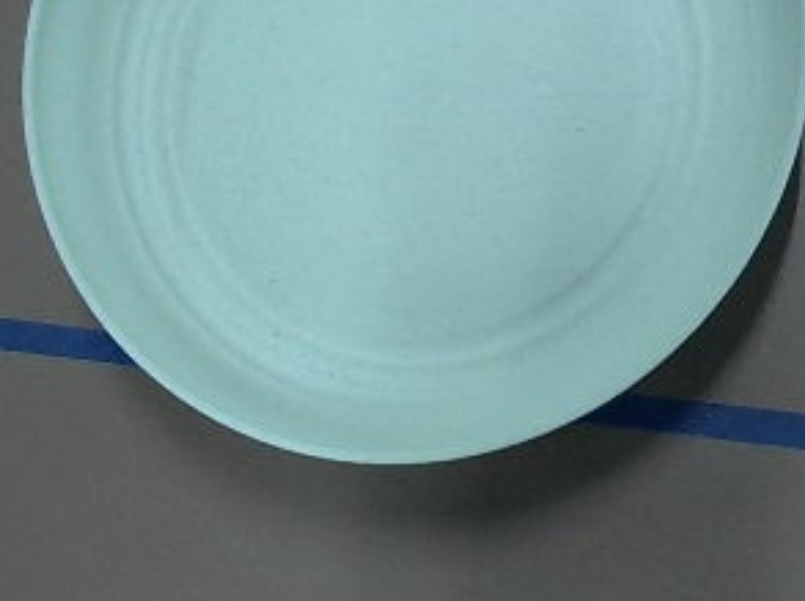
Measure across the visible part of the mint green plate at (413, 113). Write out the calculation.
True size ≈ 22.3 cm
Opposite edges: (28, 142), (798, 142)
Apparent size = 798 − 28 = 770 px
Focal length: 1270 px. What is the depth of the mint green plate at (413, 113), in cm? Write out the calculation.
Depth = focal length × true size ÷ apparent size = 1270 × 22.3 ÷ 770 = 36.8 cm
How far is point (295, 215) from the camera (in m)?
0.382
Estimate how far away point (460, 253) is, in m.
0.374
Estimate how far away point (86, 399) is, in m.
0.398
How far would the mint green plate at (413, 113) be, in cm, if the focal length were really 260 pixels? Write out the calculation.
Depth = focal length × true size ÷ apparent size = 260 × 22.3 ÷ 770 = 7.5 cm
